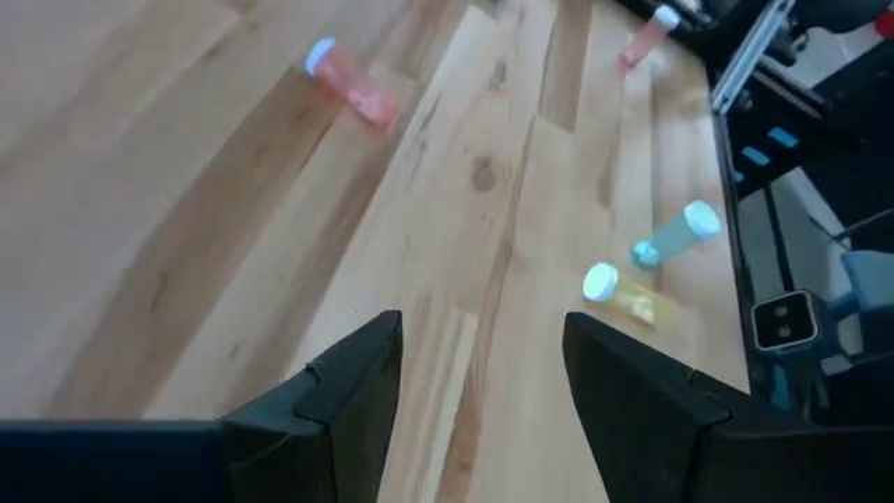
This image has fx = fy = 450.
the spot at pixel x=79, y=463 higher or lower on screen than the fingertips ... Lower.
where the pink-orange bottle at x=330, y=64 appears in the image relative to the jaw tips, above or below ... Above.
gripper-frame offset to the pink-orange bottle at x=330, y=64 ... Left: 89 mm / up: 72 mm / forward: 222 mm.
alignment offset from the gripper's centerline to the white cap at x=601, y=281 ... Right: 89 mm / down: 63 mm.
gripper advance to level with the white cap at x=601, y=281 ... 179 mm.
